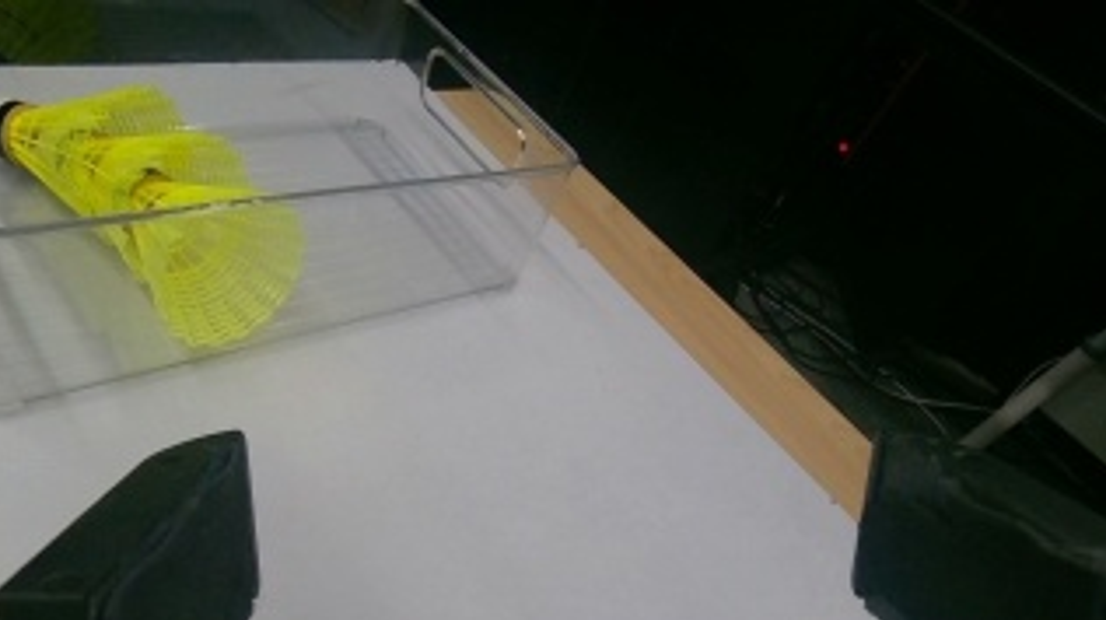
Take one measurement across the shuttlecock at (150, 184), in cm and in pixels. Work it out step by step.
True size ≈ 11.7 cm
Opposite edges: (69, 101), (272, 309)
Size in the image = √((272 - 69)² + (309 - 101)²) = 291 px
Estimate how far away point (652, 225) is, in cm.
157.0
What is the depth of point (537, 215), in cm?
35.8
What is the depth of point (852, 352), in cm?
180.2
